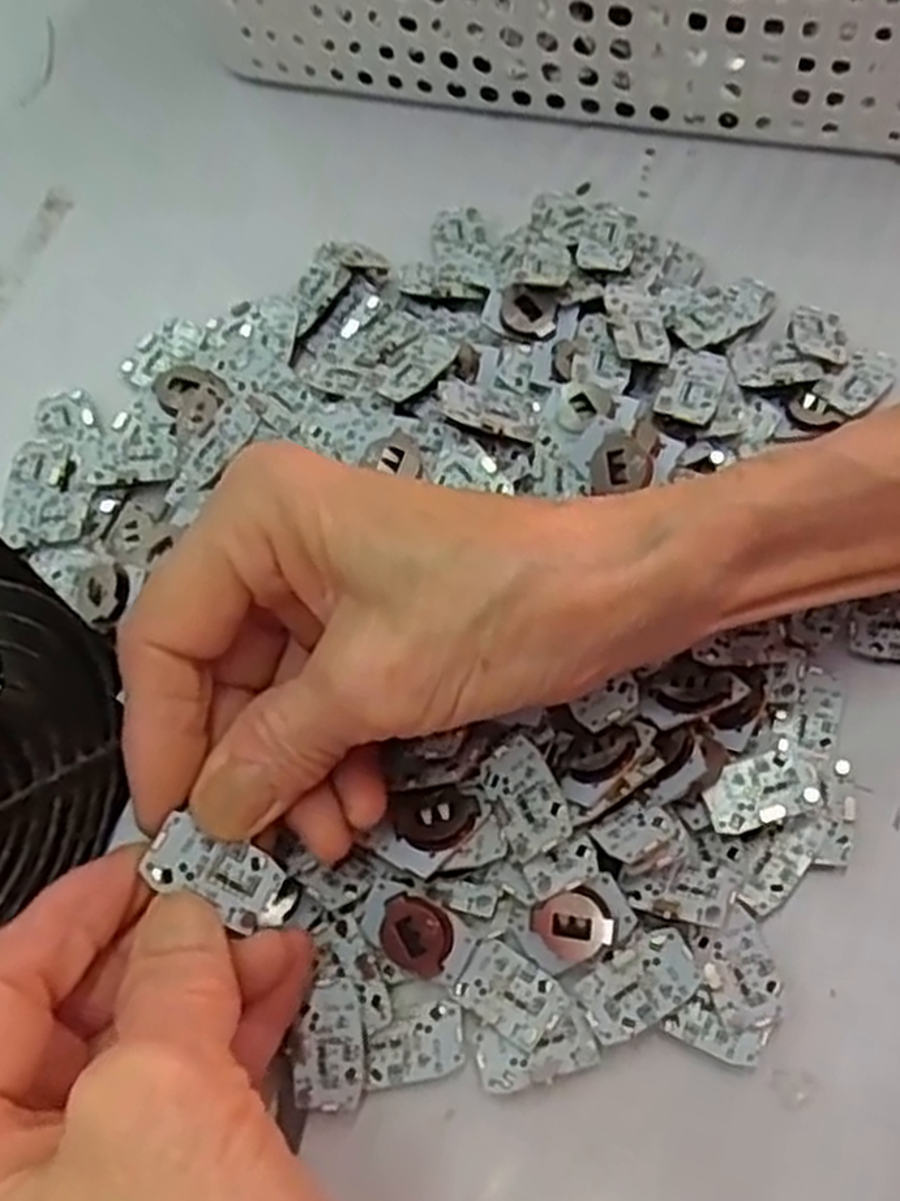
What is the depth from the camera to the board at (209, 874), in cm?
22.0
